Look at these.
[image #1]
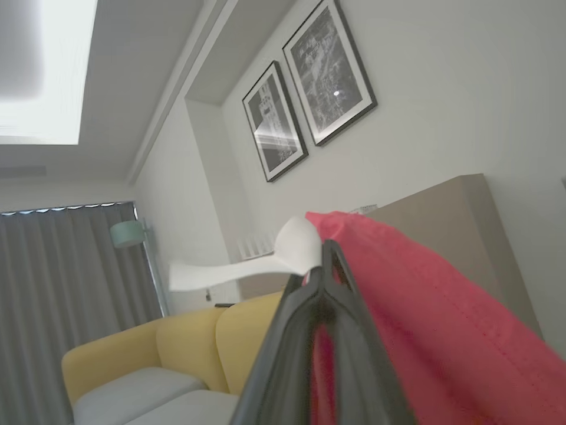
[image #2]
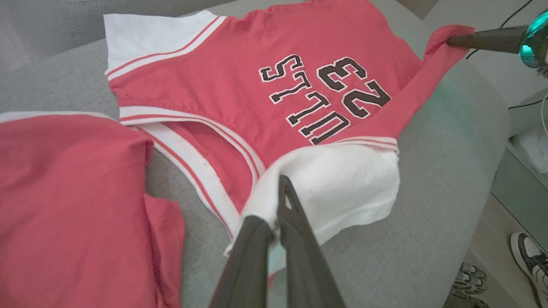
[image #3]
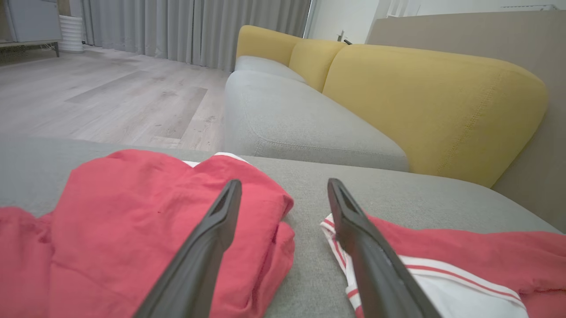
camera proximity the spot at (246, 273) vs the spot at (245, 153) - The spot at (246, 273).
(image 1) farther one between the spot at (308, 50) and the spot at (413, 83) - The spot at (308, 50).
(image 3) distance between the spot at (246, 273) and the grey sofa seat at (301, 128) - 0.51 m.
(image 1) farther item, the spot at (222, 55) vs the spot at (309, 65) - The spot at (222, 55).
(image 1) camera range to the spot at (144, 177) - 3.16 m.
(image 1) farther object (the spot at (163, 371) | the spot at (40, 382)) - The spot at (40, 382).
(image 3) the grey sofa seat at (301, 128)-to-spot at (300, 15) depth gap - 2.47 m.
